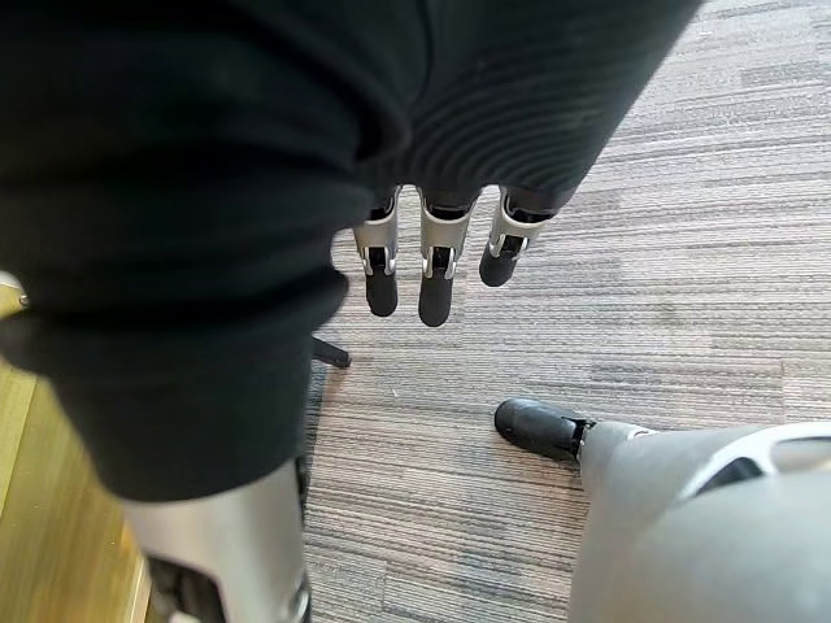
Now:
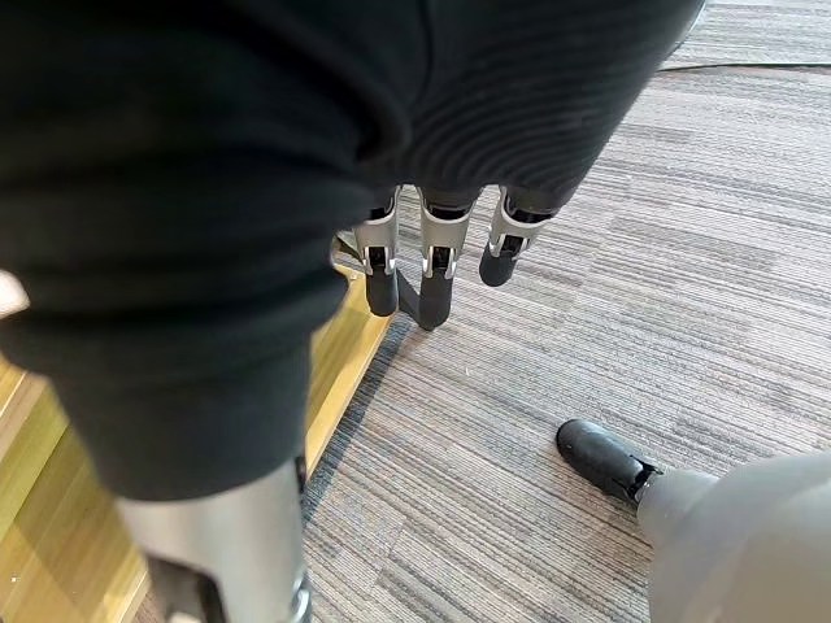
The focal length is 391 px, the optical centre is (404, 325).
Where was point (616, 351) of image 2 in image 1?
[517, 324]
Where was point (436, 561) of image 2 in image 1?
[430, 593]
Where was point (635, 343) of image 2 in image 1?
[531, 311]
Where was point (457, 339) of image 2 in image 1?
[375, 365]
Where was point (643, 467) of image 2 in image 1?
[576, 424]
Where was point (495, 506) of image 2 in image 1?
[465, 514]
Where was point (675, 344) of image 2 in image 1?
[564, 300]
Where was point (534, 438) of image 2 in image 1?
[476, 433]
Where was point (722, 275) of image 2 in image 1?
[582, 224]
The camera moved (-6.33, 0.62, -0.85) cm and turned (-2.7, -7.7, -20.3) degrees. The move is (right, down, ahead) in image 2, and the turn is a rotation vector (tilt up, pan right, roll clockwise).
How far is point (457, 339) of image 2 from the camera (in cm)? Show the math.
Same point in image 1: (375, 365)
Lens distortion: small
With the camera's turn undone = (375, 365) rotated by (2.7, 7.7, 20.3) degrees = (418, 343)
Shift in x = 418 − 457 = -39 px
Pixels from centre = 418 − 404 = 14 px
Depth = (focal length × move right − pixels from centre × move ahead) ÷ shift = (391 × (-6.33) − 14 × (-0.85)) ÷ (-39) = (-2475.03 − (-11.9)) ÷ (-39) = -2463.13 ÷ (-39) = 63.2 cm
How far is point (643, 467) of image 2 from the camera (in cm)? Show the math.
Same point in image 1: (576, 424)
Lens distortion: small
With the camera's turn undone = (576, 424) rotated by (2.7, 7.7, 20.3) degrees = (593, 476)
Shift in x = 593 − 643 = -50 px
Pixels from centre = 593 − 404 = 189 px
Depth = (focal length × move right − pixels from centre × move ahead) ÷ shift = (391 × (-6.33) − 189 × (-0.85)) ÷ (-50) = (-2475.03 − (-160.65)) ÷ (-50) = -2314.38 ÷ (-50) = 46.3 cm
